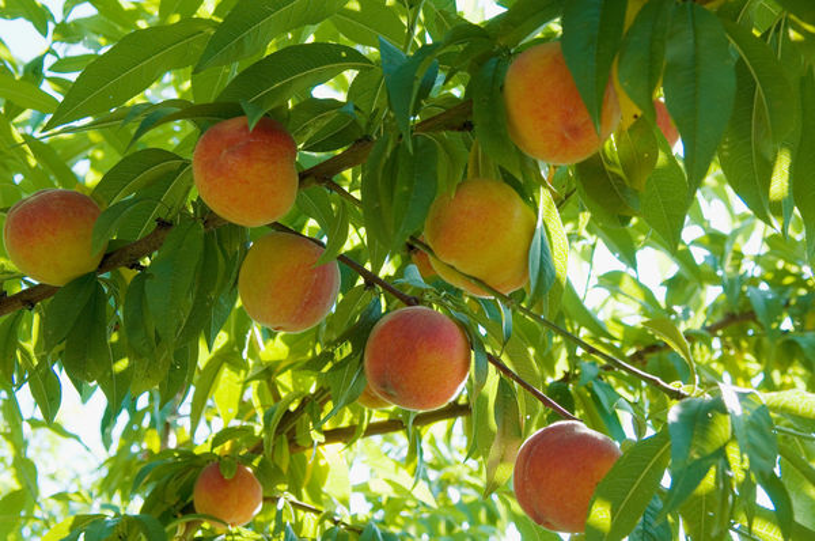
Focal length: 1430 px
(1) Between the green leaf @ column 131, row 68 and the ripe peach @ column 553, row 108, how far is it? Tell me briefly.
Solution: Around 0.331 meters, point to point.
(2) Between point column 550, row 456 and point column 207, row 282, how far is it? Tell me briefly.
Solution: Around 0.259 meters, point to point.
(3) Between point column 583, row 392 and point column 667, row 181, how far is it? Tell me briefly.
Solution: Around 0.380 meters, point to point.
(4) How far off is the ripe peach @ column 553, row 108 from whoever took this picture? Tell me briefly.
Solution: About 0.794 meters.
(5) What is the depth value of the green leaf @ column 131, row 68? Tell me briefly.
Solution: About 0.978 meters.
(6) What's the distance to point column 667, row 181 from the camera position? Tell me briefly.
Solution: The camera is 0.914 meters from point column 667, row 181.
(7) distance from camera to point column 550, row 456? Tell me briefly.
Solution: It's 0.916 meters away.
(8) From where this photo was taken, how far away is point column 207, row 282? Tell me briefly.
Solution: The depth is 0.967 meters.
